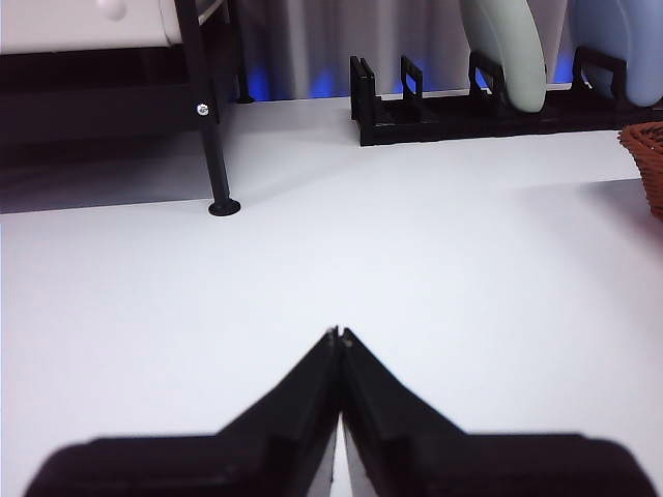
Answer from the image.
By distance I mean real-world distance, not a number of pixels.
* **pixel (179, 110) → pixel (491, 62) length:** 36.7 centimeters
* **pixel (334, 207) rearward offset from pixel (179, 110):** 6.9 centimeters
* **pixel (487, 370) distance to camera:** 26.0 centimeters
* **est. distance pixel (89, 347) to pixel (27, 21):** 21.4 centimeters
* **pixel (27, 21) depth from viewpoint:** 30.4 centimeters
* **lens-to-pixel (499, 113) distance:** 55.5 centimeters
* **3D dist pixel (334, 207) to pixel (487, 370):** 21.5 centimeters
